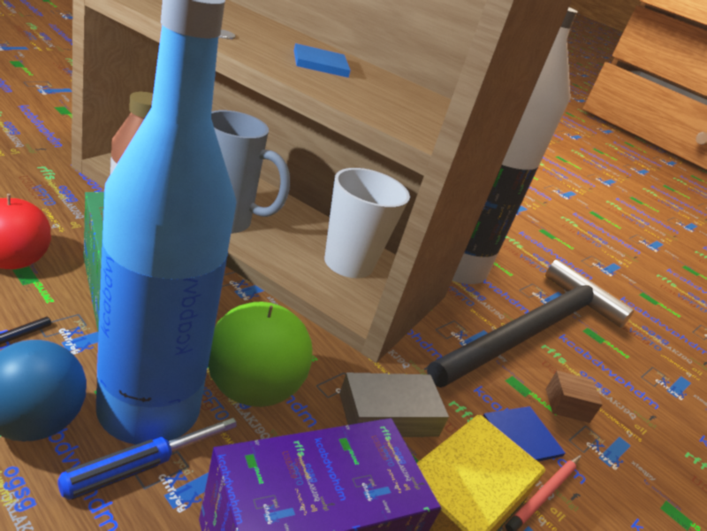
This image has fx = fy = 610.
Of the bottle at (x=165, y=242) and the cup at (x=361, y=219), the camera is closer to the bottle.
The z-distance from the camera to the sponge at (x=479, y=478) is 44 cm.
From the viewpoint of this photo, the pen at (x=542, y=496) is 48 cm away.
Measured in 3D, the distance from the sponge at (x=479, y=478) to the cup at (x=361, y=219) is 27 cm.
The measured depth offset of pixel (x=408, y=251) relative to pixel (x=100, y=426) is 7 cm.
